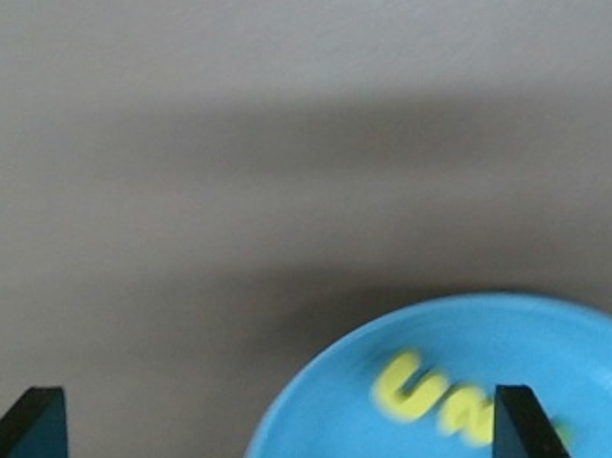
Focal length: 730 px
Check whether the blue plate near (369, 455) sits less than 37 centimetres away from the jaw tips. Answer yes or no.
yes
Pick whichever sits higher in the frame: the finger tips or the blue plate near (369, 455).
the finger tips
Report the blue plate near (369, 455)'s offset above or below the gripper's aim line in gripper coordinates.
8.2 centimetres down
